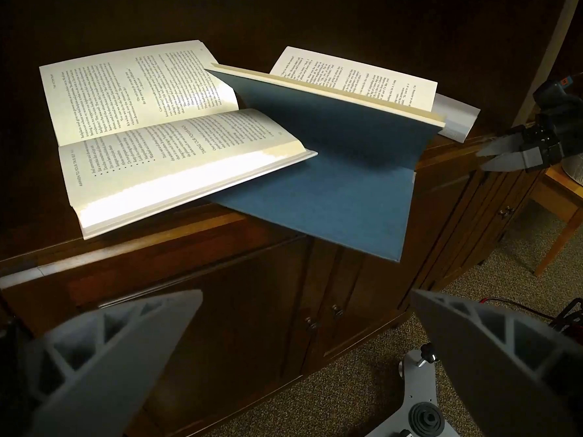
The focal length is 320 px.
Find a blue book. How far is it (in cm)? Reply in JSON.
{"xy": [347, 195], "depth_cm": 35.8}
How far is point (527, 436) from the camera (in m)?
0.06
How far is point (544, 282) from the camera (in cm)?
139.0
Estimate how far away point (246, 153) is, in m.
0.32
